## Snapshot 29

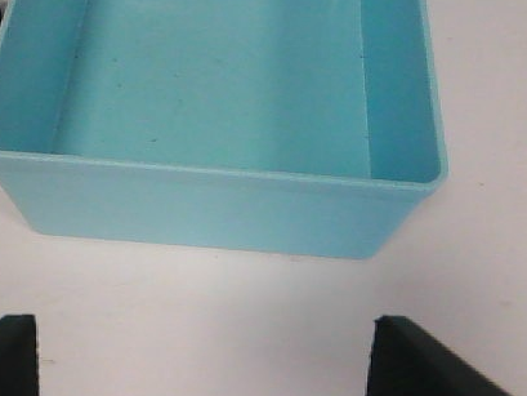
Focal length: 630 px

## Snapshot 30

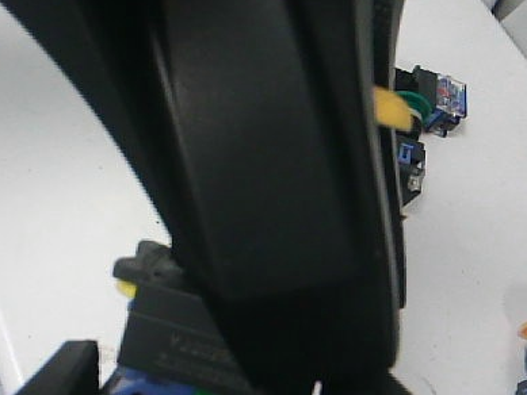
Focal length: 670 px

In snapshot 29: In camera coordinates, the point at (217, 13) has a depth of 49.6 cm.
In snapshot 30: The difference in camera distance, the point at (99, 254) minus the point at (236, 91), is 30.7 cm.
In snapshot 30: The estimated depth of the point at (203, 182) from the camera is 8.2 cm.
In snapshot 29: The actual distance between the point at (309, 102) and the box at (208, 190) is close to 15.9 cm.
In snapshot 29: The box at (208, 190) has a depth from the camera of 32.8 cm.
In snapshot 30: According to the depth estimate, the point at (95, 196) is 40.3 cm from the camera.
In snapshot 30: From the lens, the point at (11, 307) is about 35.5 cm away.
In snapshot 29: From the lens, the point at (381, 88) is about 43.4 cm away.
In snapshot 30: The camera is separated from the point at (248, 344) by 9.3 cm.
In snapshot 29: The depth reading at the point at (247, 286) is 39.5 cm.
